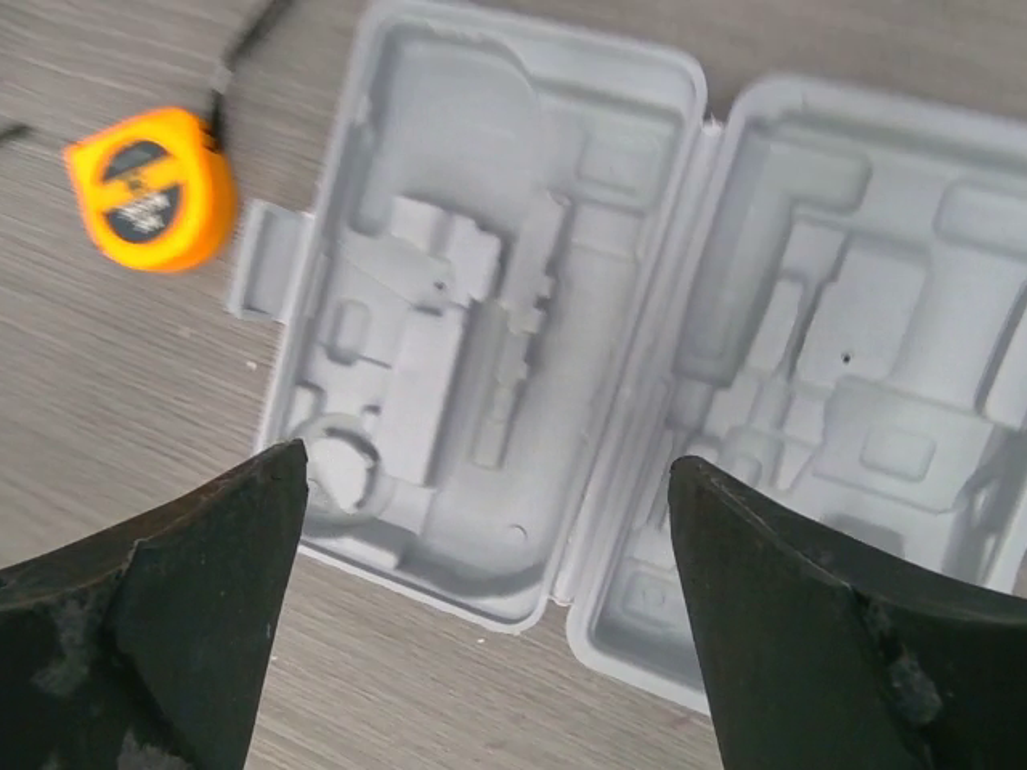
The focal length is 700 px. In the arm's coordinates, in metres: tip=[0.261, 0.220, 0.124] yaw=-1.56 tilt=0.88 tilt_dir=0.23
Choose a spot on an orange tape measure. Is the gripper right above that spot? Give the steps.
Orange tape measure: at (148, 201)
Going straight down, the gripper lands at: (563, 425)
Offset right in the image ≈ -0.160 m
Offset up in the image ≈ 0.086 m
Image right, in the arm's axes = (cos(yaw), sin(yaw)) = (cos(-1.56), sin(-1.56)) = (0.011, -1.000)
Image up, in the arm's axes = (-sin(yaw), cos(yaw)) = (1.000, 0.011)
Move = offset right · image right + offset up · image up = -0.160 · (0.011, -1.000) + 0.086 · (1.000, 0.011) = (0.084, 0.161) m
Goal = tip + move = (0.261, 0.220) + (0.084, 0.161) = (0.345, 0.381) m
Distance to move = √(0.084² + 0.161²) = 0.182 m
Lined up (within 0.02 m)? 0.182 ≥ 0.02, so no
